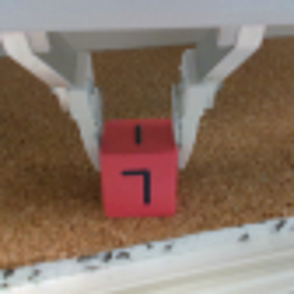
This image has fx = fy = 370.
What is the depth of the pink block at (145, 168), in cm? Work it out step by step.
Physical size ≈ 3.4 cm
Edges: (103, 168), (176, 168)
Size in pixels = 176 - 103 = 73 px
Distance from the camera = focal length × physical size / size in pixels = 370 × 3.4 / 73 = 17.2 cm
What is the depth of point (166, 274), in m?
0.16
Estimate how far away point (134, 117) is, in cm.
26.7
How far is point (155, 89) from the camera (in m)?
0.31
